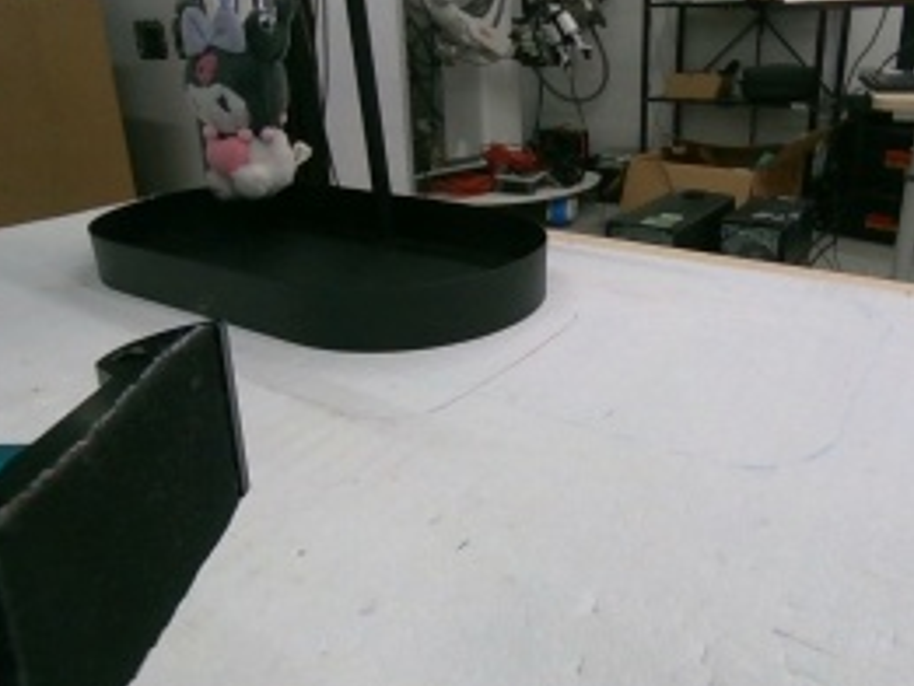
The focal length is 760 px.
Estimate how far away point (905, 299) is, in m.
0.379
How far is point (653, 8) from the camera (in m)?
3.216
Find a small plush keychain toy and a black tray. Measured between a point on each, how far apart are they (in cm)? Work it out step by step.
Small plush keychain toy: at (236, 47), depth ≈ 46.2 cm
Black tray: at (344, 271), depth ≈ 44.7 cm
Gap across the image ≈ 15.5 cm
Depth gap = 46.2 - 44.7 = 1.5 cm
Total distance = sqrt(gap across the image^2 + depth gap^2) = sqrt(15.5^2 + 1.5^2) = 15.6 cm
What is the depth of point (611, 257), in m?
0.462
